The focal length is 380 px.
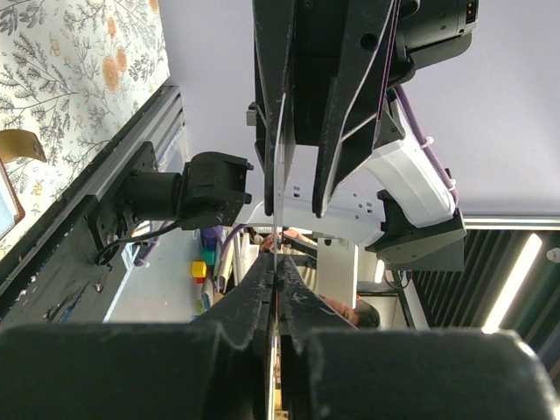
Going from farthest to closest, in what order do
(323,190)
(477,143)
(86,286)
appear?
(477,143) → (86,286) → (323,190)

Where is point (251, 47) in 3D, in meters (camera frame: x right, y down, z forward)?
(-0.051, -0.292, 0.677)

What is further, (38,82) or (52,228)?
(52,228)

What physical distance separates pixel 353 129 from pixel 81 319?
0.33 metres

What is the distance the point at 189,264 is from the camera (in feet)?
2.61

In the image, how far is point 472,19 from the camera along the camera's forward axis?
24.8cm

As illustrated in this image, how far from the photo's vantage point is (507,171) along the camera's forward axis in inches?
31.96

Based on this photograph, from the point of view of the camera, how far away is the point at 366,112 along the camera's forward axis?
7.67 inches

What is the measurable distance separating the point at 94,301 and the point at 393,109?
0.35 metres

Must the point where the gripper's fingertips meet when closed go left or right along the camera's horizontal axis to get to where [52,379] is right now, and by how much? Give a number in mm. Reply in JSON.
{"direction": "left", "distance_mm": 17}

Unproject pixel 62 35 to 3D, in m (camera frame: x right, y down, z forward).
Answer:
(-0.201, -0.161, 0.345)

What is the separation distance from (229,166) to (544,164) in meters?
0.71

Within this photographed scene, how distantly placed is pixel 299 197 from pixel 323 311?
38.9 cm

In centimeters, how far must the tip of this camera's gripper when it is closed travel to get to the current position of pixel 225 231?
79.2

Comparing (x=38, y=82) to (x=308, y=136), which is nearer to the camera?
(x=308, y=136)

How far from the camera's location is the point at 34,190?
306 mm

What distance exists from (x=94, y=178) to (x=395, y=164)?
1.043 ft

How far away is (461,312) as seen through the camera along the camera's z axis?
14.058ft

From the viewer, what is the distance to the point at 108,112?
1.431ft

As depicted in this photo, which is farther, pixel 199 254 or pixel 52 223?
pixel 199 254

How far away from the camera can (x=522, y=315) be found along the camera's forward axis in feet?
10.70

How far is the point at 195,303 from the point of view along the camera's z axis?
0.84m

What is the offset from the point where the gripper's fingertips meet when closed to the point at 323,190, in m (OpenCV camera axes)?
(0.020, -0.028, 0.006)

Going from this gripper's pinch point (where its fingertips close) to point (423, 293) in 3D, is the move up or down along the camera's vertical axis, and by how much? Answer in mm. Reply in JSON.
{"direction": "down", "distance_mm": 1122}

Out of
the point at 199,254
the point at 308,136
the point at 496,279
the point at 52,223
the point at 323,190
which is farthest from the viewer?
the point at 496,279

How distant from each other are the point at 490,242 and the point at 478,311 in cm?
80.2

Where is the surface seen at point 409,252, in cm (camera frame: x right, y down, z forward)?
(17.1, 5.6, 49.8)
